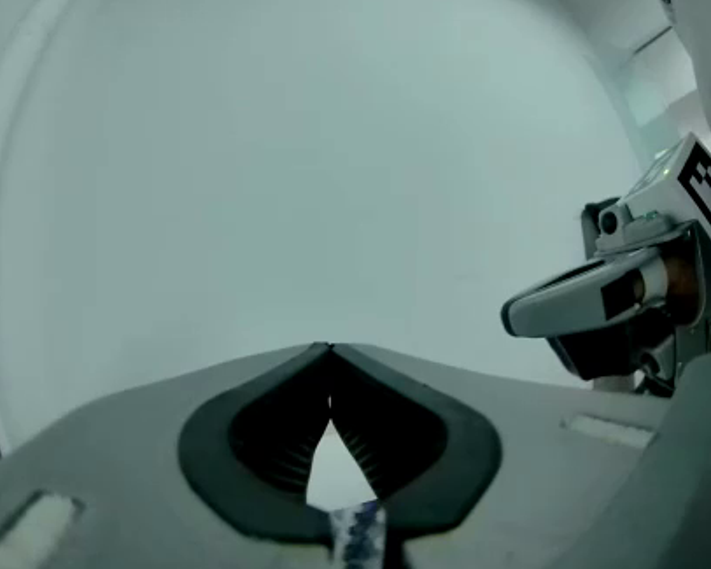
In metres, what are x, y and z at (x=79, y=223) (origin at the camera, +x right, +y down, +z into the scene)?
(-0.587, -0.094, 0.382)

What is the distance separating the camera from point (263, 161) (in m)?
0.516

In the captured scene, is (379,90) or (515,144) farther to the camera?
(515,144)

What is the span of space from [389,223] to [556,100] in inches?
46.98

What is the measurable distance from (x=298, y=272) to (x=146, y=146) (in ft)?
1.500

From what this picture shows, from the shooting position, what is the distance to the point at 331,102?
22.39 inches

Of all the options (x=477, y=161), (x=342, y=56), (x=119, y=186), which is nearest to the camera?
(x=119, y=186)

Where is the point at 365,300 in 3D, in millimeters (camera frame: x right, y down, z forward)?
(21, 35, 588)

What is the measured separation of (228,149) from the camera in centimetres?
49.0

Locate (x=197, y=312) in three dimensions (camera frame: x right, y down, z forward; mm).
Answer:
(-307, 67, 476)

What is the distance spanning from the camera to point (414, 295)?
2.064ft

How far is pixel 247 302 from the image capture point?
0.508 m

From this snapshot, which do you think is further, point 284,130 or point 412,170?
point 412,170

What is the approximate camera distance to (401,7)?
0.668 m

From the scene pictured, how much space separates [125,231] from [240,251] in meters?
0.257

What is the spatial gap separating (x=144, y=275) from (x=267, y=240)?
26.6 centimetres

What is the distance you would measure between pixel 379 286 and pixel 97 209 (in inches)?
25.62

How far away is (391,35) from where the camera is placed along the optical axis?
2.101 feet

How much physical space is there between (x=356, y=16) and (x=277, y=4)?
276 mm

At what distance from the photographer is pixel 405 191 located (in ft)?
2.061

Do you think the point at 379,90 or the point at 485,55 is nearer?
the point at 379,90

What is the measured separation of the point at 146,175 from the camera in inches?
17.00

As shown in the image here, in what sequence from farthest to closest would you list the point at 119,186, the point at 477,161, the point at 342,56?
the point at 477,161 > the point at 342,56 > the point at 119,186
